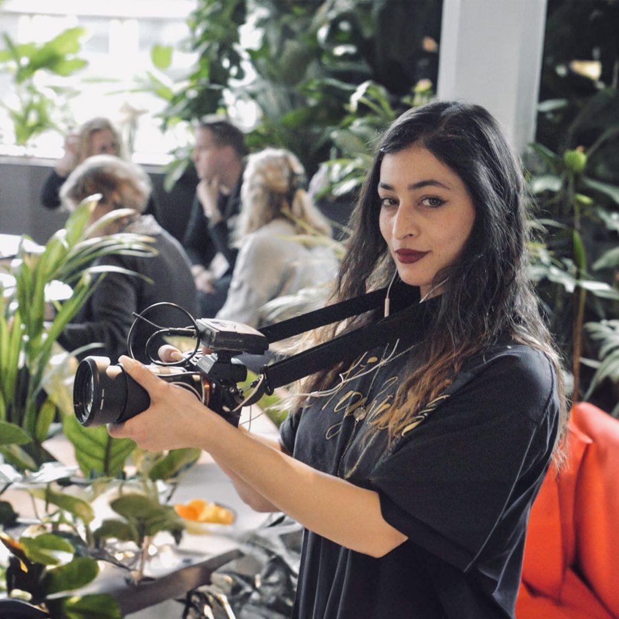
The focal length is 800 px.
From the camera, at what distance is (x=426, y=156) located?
0.98m

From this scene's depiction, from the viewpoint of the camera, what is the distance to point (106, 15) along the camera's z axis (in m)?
5.20

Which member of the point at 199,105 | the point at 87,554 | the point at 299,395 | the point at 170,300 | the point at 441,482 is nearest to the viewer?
the point at 441,482

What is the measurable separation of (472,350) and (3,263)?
1.70 m

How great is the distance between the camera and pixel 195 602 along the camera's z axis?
151 centimetres

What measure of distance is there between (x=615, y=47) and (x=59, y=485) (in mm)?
3438

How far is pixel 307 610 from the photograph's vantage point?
110cm

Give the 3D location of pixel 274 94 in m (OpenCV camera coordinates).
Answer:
(-0.21, -1.26, 4.68)

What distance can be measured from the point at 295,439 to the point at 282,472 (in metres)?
0.27

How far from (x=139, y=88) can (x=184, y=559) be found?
3.77 metres

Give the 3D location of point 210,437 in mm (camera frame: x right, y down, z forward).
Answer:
(-107, 138, 859)

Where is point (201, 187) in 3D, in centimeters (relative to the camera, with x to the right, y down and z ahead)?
(-56, -64, 418)

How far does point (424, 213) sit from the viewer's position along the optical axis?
98cm

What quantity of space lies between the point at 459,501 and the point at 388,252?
414mm

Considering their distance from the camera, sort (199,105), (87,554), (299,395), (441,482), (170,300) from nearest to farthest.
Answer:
(441,482), (299,395), (87,554), (170,300), (199,105)

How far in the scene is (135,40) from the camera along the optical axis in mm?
5305

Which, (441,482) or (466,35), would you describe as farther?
(466,35)

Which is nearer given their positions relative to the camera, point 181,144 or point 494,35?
point 494,35

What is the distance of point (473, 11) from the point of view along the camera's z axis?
97.0 inches

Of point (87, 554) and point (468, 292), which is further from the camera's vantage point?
point (87, 554)

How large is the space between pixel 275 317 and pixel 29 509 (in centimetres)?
134

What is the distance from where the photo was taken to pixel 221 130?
4.07 metres

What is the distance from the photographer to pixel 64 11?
5.05 metres
